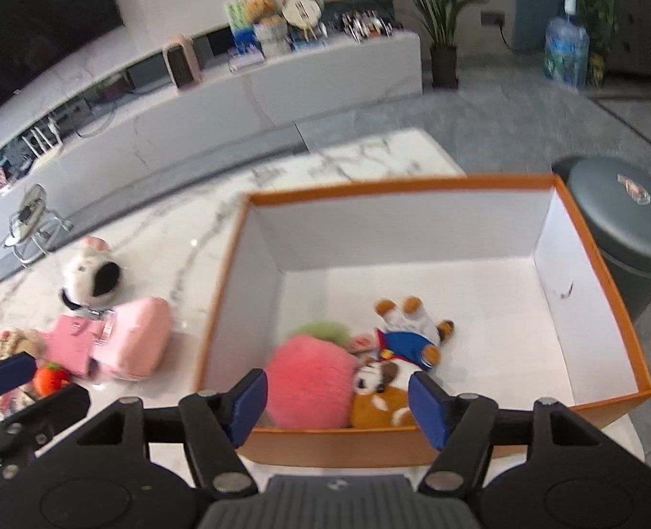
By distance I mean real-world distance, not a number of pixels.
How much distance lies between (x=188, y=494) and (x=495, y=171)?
127.2 cm

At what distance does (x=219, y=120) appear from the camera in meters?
1.41

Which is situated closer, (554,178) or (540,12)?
(554,178)

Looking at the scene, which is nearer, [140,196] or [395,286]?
[395,286]

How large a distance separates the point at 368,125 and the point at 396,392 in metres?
1.35

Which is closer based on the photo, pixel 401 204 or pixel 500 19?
pixel 401 204

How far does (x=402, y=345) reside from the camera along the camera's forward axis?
27.4 cm

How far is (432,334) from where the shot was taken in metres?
0.29

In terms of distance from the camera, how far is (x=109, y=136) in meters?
1.29

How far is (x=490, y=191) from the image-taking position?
29.9 cm

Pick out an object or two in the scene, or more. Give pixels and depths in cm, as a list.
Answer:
- pink plush ball [309, 377]: 25.7 cm
- small red toy [51, 378]: 32.9 cm
- box [601, 266]: 21.4 cm
- green toy [319, 330]: 29.9 cm

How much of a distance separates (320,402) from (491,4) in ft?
7.18

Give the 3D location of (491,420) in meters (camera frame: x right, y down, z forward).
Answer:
(0.043, 0.040, 0.080)

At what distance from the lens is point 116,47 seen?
122.1cm

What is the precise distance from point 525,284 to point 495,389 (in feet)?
0.41

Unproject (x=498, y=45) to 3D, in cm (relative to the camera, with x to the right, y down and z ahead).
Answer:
(99.9, -132.4, 167.1)

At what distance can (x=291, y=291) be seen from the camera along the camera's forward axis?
385 mm

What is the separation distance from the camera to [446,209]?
31.9 centimetres
